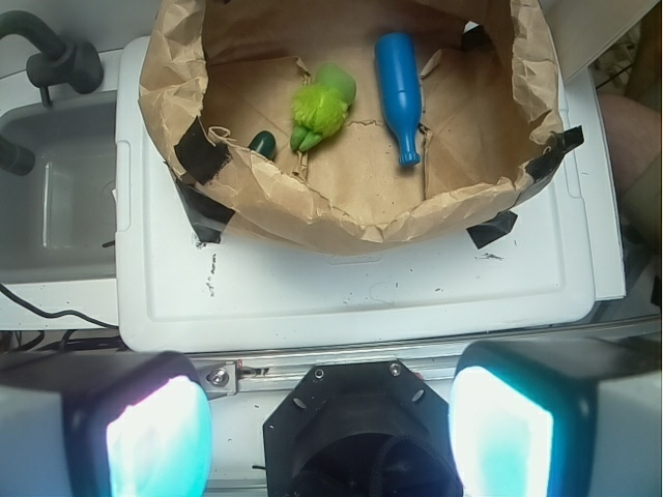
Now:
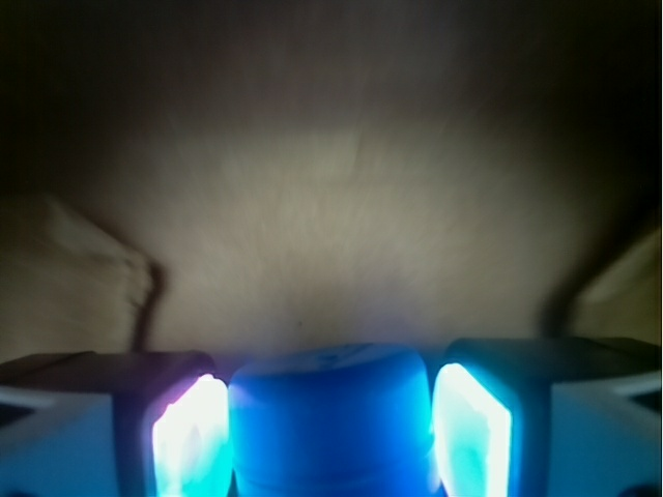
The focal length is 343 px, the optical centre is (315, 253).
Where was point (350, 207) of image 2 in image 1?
[362, 60]
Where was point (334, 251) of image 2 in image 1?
[358, 73]
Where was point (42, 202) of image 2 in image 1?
[269, 60]
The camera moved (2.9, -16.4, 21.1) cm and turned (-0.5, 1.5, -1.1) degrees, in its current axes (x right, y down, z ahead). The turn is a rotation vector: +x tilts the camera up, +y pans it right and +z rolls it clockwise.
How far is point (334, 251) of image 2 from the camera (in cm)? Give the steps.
Match in image 1: (358, 73)
Lens distortion: small
With the camera's turn undone = (358, 73) rotated by (0.5, -1.5, 1.1) degrees = (353, 71)
Shift in y = 71 - 251 = -180 px
Pixels from centre = 71 - 253 = -182 px
Depth = (focal length × move down - pixels from centre × move ahead) / shift = (343 × (-16.4) - (-182) × 21.1) / (-180) = (-5625.2 - (-3840.2)) / (-180) = -1785 / (-180) = 9.9 cm
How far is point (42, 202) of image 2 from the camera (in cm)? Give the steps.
Match in image 1: (269, 60)
Lens distortion: too large to triangulate
Depth ≈ 8.9 cm
